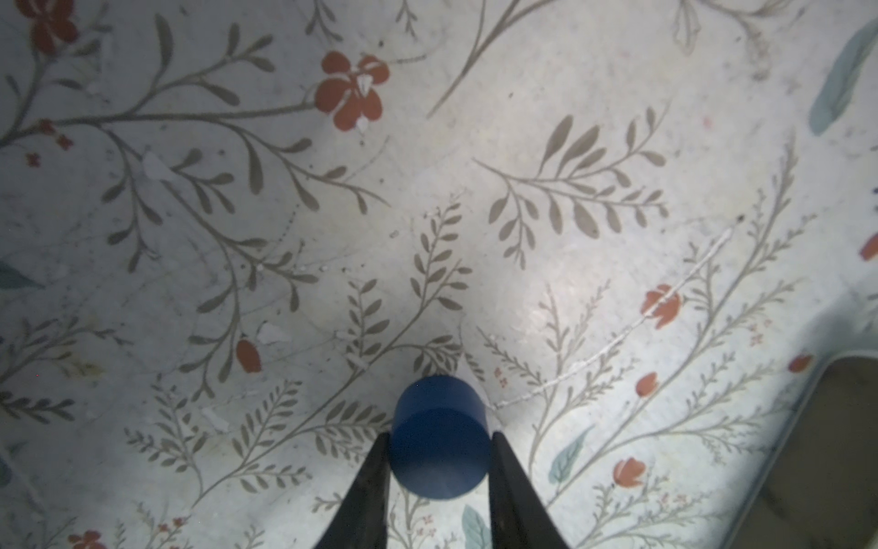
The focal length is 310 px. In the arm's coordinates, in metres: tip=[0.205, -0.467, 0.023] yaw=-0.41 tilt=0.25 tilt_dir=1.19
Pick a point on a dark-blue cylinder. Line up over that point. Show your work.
Dark-blue cylinder: pixel (440, 439)
Going straight down, the gripper lands at: (436, 453)
Offset right in the picture ~ 0.001 m
Offset up in the picture ~ 0.009 m
Picture right, in the arm's axes = (cos(yaw), sin(yaw)) = (cos(-0.41), sin(-0.41)) = (0.917, -0.399)
Picture up, in the arm's axes = (-sin(yaw), cos(yaw)) = (0.399, 0.917)
Move = offset right * picture right + offset up * picture up = 0.001 * (0.917, -0.399) + 0.009 * (0.399, 0.917) = (0.005, 0.008) m
Goal = tip + move = (0.205, -0.467) + (0.005, 0.008) = (0.210, -0.459) m
Distance to move = sqrt(0.005**2 + 0.008**2) = 0.009 m
Lined up to begin with (within 0.02 m)? 0.009 < 0.02, so yes
